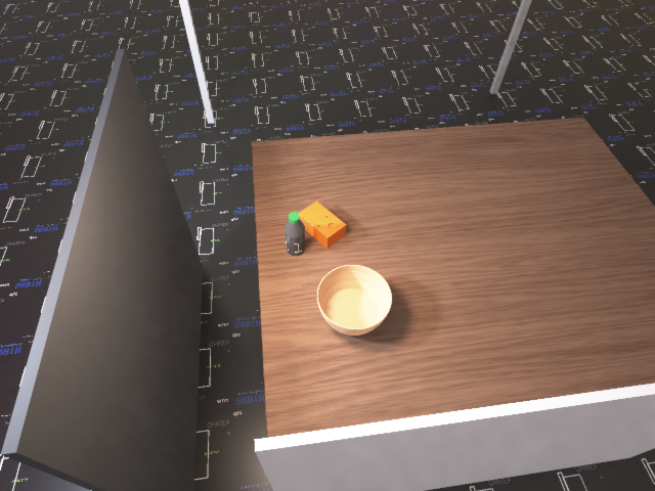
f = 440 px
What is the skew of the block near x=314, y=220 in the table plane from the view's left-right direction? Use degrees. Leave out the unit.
47
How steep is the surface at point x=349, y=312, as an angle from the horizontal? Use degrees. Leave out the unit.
0
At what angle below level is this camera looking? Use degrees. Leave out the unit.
53
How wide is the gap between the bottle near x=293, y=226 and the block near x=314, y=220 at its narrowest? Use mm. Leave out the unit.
39
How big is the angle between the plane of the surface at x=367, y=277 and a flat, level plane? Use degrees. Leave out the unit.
76
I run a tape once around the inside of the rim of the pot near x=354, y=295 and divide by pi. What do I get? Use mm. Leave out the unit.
179
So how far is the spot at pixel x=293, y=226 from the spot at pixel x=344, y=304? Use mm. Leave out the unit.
245
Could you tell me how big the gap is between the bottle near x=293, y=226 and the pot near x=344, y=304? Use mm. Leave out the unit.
138
